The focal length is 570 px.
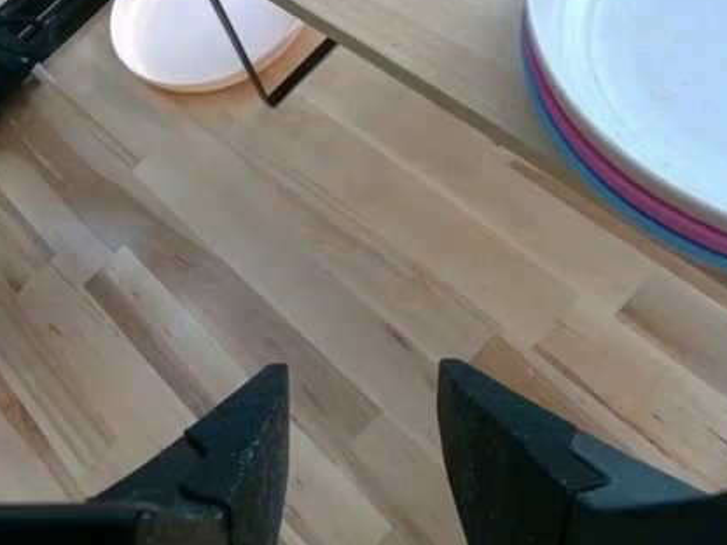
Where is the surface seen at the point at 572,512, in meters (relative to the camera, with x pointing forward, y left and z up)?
(0.062, -0.022, -0.026)

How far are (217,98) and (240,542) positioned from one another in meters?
0.45

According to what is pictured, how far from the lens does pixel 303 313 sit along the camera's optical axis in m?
0.38

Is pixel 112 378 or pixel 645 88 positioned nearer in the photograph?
pixel 645 88

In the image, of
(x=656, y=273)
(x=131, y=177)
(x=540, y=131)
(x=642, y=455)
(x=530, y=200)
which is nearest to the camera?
(x=540, y=131)

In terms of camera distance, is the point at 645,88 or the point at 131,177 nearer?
the point at 645,88

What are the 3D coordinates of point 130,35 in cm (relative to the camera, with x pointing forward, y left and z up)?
(49.0, 20.7, 21.0)

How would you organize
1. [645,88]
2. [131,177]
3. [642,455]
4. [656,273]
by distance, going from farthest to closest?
[131,177], [656,273], [642,455], [645,88]

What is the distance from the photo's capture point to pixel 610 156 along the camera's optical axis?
171mm

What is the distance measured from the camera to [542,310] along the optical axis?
1.181 feet

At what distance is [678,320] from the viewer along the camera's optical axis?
34.6cm

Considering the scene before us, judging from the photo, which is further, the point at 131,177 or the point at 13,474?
the point at 131,177

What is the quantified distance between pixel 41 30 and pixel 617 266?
529 millimetres

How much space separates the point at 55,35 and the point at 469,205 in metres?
0.42

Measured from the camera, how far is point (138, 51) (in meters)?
0.48

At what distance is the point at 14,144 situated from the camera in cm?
48.0

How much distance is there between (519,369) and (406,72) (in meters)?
0.19

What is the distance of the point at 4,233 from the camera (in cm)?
44.6

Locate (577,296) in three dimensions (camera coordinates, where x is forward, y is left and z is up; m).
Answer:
(0.360, -0.130, -0.015)

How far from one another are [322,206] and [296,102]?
0.10m

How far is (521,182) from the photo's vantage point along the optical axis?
393 mm

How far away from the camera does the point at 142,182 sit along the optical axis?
443 mm

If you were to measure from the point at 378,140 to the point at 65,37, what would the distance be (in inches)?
13.08
